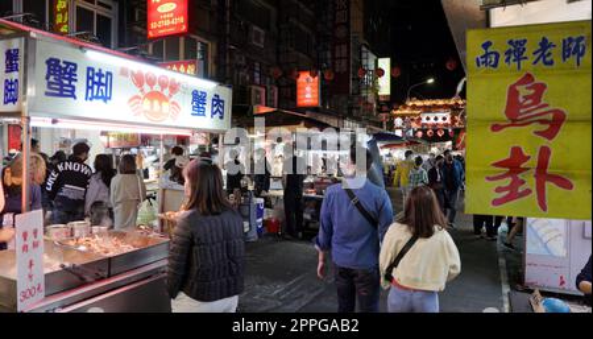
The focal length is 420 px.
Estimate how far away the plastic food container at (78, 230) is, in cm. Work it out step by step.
Opposite edges: (67, 225), (90, 225)
Physical size ≈ 25.7 cm
Size in the image = 90 − 67 = 23 px
Distance = focal length × physical size / size in the image = 420 × 25.7 / 23 = 469.3 cm
